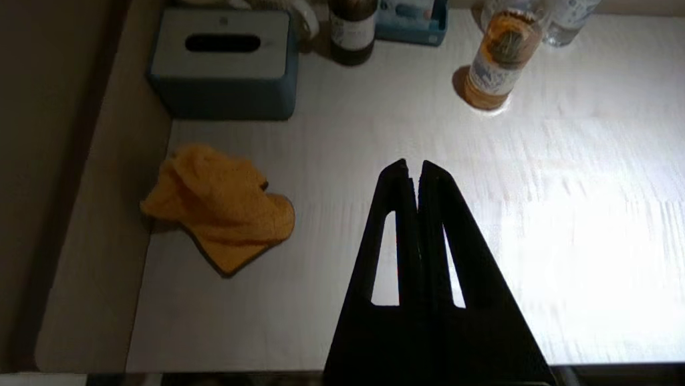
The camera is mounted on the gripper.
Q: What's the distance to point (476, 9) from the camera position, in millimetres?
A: 658 mm.
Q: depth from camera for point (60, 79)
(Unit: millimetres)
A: 395 mm.
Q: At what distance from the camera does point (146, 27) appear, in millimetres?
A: 509 mm.
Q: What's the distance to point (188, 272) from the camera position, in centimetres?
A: 52.1 cm.
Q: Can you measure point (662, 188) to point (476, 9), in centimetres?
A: 37.4 cm.
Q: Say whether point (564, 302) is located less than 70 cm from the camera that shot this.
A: Yes.
